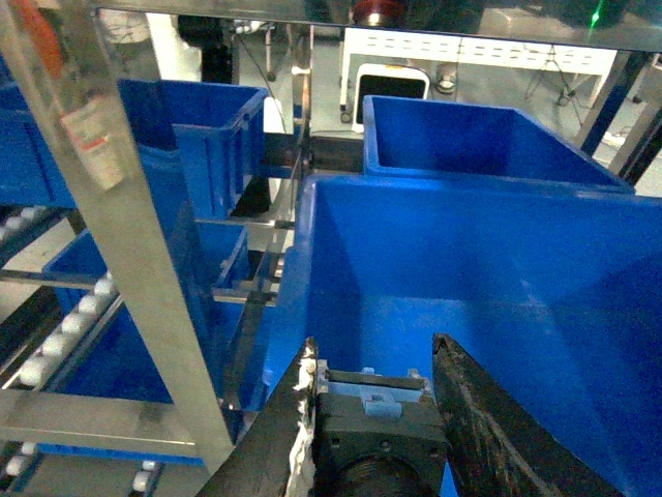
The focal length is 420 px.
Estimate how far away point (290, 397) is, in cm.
7.4
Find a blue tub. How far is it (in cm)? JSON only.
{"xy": [509, 134], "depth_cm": 96.2}
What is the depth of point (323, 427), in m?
0.083
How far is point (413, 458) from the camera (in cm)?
8.1
